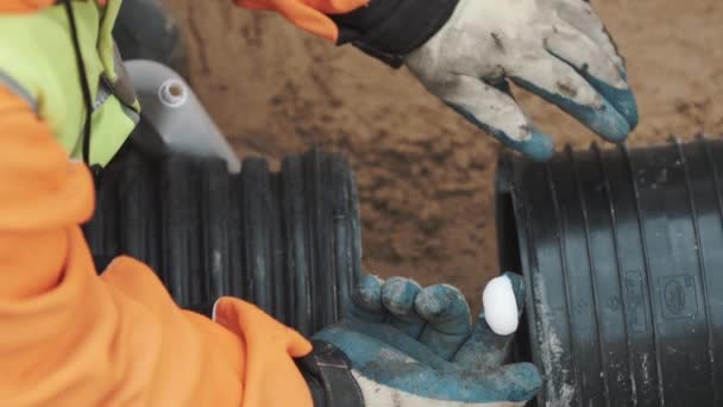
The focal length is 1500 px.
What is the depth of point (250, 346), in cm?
122.5
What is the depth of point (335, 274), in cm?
156.5
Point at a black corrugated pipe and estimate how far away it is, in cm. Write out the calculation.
Location: (237, 231)
Endpoints: (99, 207), (360, 255)
Span in the image = √((360 − 99)² + (255 − 207)²) = 265 px
Actual span ≈ 28.0 cm
Distance = focal length × actual span / span in the image = 1500 × 28.0 / 265 = 158.5 cm
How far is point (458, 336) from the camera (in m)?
1.34
